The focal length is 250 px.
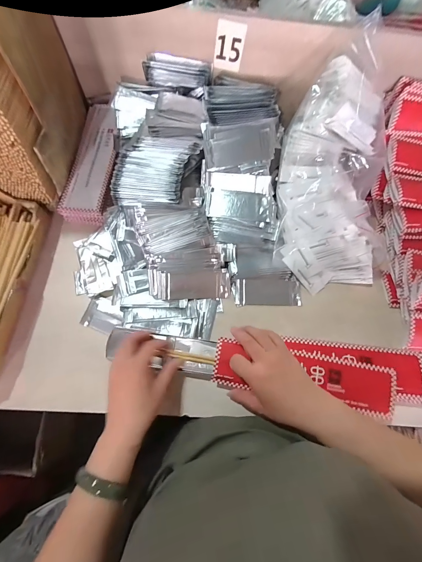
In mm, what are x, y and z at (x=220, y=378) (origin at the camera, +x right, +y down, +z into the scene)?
(14, 152, 391)

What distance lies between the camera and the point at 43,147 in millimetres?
409

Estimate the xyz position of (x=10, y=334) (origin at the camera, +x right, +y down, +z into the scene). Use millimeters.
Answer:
(-327, 88, 409)

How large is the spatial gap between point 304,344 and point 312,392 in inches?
3.82

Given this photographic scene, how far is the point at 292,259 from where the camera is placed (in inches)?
18.44

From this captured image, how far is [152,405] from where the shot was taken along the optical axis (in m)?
0.34

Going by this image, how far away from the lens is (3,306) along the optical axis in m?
0.39

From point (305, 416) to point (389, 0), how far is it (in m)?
1.10

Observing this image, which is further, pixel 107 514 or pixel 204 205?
pixel 204 205

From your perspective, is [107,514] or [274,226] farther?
[274,226]

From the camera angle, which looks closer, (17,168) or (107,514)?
(107,514)

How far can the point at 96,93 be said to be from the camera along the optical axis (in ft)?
1.85

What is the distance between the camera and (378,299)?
0.48 m

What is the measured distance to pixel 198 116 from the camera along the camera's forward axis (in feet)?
1.57

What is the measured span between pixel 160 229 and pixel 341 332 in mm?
375

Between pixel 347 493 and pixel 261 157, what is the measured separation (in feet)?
1.54

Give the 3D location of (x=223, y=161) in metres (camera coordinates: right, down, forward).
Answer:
(0.023, -0.221, 0.464)

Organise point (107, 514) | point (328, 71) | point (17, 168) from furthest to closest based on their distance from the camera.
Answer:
point (328, 71) > point (17, 168) > point (107, 514)

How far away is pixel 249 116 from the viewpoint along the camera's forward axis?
17.74 inches

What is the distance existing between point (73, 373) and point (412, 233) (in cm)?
65.4

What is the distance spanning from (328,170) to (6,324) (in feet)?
1.94

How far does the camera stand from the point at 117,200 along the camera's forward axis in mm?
457

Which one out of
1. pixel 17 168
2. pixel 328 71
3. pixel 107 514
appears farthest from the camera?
pixel 328 71
